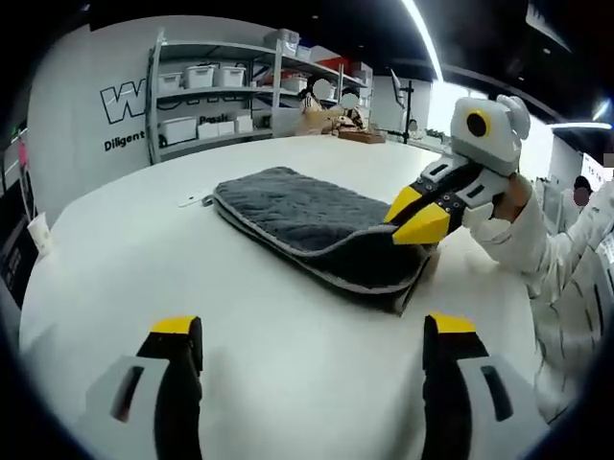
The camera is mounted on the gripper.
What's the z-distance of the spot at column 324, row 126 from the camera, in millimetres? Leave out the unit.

1529

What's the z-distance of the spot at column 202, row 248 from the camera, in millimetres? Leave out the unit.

225

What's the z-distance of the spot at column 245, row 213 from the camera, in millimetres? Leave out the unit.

261

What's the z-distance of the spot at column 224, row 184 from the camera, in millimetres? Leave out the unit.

327

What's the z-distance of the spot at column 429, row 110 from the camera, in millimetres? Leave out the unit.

4050

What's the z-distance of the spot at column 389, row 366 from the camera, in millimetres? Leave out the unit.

117

